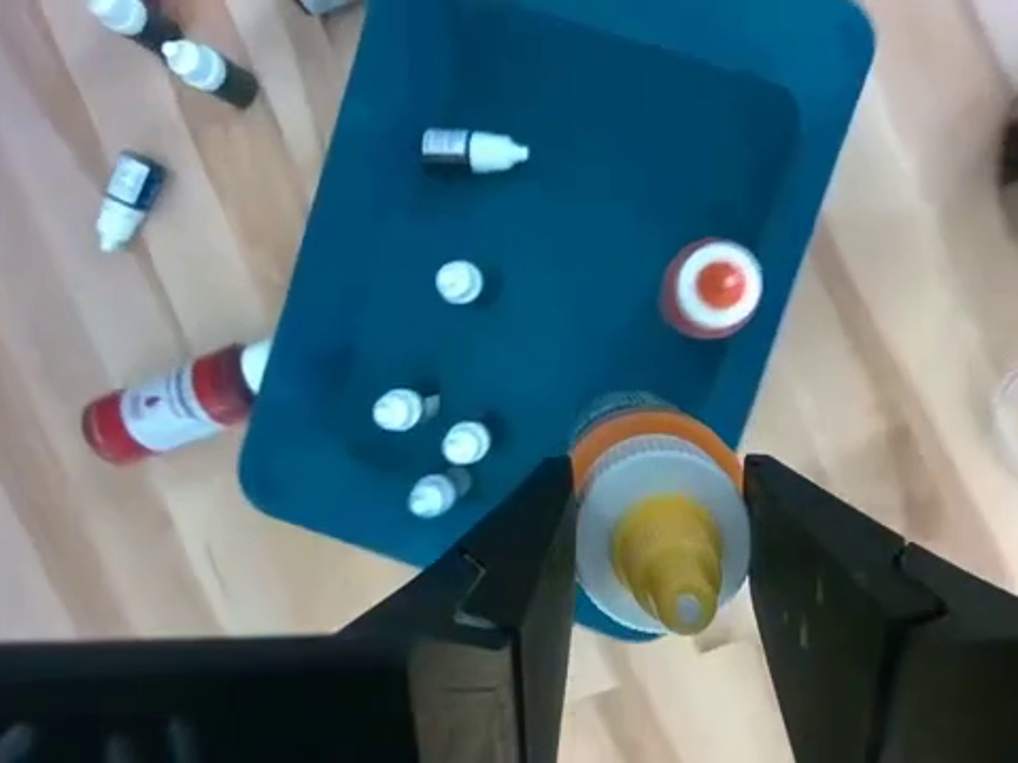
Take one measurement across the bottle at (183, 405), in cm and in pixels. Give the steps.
Physical span ≈ 3.1 cm
Edges: (171, 373), (196, 438)
Span in the image = √((196 - 171)² + (438 - 373)²) = 70 px
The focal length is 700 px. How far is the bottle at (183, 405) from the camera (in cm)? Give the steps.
Distance from the camera = focal length · physical span / span in the image = 700 · 3.1 / 70 = 31.0 cm
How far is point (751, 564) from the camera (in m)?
0.099
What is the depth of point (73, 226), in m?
0.342
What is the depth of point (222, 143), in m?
0.334
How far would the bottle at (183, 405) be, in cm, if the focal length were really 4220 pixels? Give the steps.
Distance from the camera = focal length · physical span / span in the image = 4220 · 3.1 / 70 = 186.9 cm
